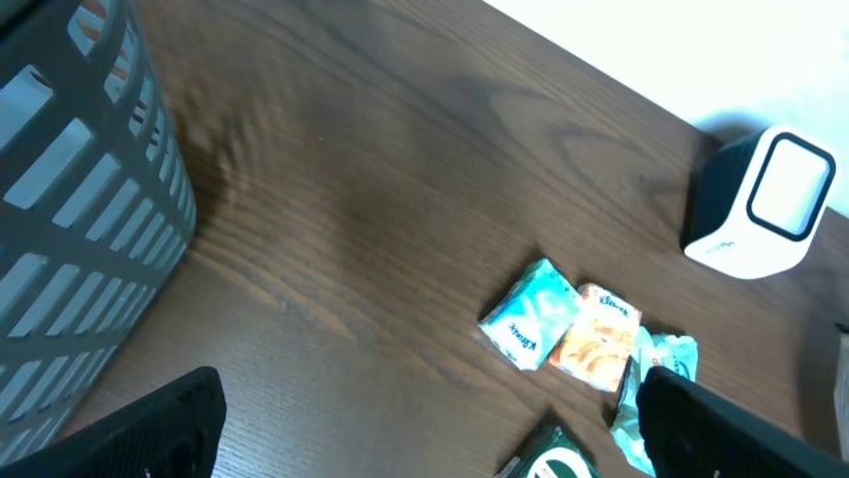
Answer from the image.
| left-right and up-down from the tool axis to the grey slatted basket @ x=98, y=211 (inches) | 5.0 left and 0.4 up |
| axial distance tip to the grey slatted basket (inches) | 3.2 |
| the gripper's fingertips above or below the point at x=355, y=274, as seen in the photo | below |
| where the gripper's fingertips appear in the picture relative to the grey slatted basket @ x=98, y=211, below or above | below |
